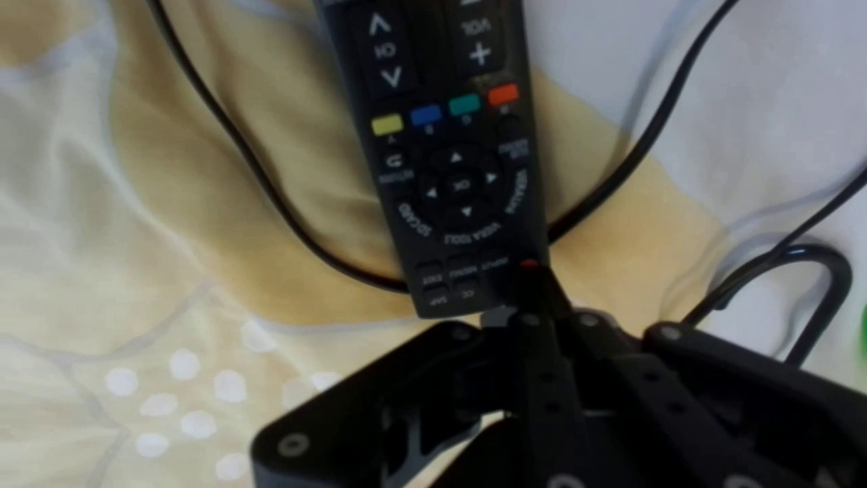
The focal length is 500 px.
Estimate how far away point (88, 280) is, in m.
0.15
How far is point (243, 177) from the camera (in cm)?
14.6
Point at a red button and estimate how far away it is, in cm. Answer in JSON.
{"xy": [504, 93], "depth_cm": 13.2}
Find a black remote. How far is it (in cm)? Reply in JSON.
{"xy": [431, 53], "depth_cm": 12.4}
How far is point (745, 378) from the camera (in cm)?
10.3
